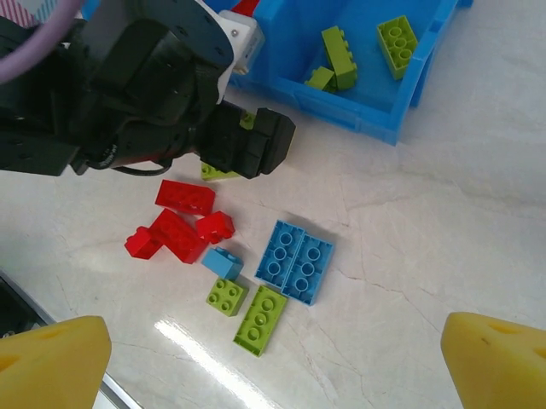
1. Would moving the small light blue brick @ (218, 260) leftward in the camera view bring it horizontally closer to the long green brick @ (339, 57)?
No
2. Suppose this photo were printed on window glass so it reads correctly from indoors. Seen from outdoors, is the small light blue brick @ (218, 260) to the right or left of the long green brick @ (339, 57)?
Right
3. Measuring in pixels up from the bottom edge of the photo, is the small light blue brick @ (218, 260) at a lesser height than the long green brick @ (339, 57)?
Yes
